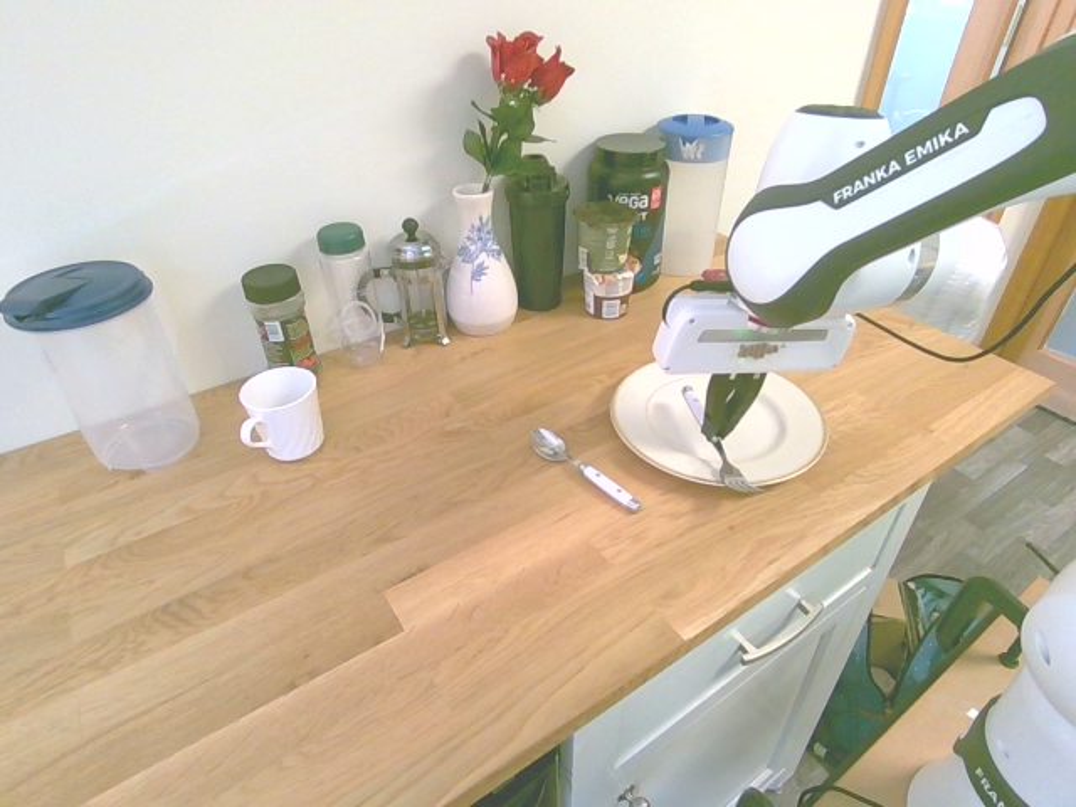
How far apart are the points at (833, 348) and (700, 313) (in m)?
0.157
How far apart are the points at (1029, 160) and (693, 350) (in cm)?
32.7
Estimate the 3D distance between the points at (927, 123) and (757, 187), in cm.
20.3
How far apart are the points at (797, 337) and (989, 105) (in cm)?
32.2
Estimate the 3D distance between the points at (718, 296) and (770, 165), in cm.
12.2
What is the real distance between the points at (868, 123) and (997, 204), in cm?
17.8
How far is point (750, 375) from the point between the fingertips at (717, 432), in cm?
8.9
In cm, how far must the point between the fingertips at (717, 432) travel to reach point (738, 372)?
9.9
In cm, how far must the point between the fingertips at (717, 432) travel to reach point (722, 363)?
11.4
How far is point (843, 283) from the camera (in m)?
0.427
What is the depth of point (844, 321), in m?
0.629
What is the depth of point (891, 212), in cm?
38.5
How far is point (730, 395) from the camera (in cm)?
68.7
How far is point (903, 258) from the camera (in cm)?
45.5
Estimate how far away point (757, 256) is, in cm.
45.6
